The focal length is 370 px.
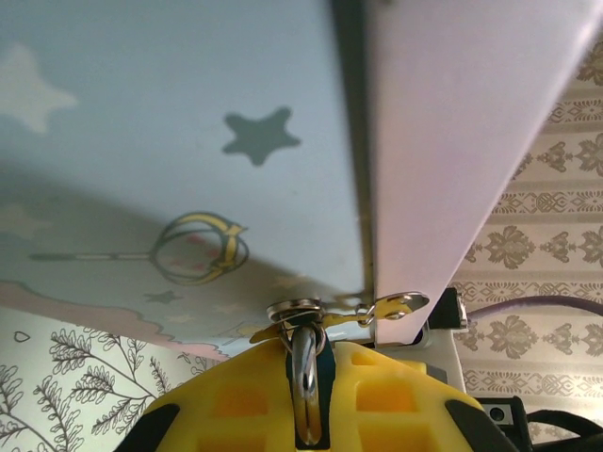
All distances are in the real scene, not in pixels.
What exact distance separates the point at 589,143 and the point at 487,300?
28.9 cm

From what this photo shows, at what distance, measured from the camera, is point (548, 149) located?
573 millimetres

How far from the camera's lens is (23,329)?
89mm

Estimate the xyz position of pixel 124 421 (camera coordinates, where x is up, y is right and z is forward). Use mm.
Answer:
(-67, -62, 124)

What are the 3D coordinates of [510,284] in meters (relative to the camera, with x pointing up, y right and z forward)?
(-0.092, 0.325, 0.577)

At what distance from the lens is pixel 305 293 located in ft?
0.252

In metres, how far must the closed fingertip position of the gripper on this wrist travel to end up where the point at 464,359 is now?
0.583

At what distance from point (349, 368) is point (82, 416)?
84 mm

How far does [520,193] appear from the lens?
0.579 meters

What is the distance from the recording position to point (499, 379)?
0.576 meters

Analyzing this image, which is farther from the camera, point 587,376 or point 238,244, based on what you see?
point 587,376

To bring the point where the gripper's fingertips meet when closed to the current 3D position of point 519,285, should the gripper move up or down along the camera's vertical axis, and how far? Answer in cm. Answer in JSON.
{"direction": "down", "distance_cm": 5.9}

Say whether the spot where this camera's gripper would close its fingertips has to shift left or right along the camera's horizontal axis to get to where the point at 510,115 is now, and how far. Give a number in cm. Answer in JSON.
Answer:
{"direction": "right", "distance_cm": 2.0}

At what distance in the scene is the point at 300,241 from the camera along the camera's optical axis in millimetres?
57

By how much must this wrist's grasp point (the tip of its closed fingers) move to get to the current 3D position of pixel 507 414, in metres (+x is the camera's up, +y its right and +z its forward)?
(-0.050, 0.089, 0.069)

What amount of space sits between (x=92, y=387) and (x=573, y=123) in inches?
27.49

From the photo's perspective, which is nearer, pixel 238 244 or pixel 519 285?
pixel 238 244

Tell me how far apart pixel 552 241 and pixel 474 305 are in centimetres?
15.6

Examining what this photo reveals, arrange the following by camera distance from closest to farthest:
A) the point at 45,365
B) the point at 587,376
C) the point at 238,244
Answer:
the point at 238,244 → the point at 45,365 → the point at 587,376

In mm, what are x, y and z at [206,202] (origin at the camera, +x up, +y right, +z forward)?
(3, -12, 47)

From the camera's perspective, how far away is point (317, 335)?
0.253 feet

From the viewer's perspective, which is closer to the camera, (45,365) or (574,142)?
(45,365)

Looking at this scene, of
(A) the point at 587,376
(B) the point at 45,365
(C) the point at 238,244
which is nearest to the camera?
(C) the point at 238,244

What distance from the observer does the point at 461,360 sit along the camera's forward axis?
23.12 inches

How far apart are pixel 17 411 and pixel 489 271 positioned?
0.616 m

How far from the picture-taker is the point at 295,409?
6.5 centimetres

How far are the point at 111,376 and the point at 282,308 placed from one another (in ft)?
0.251
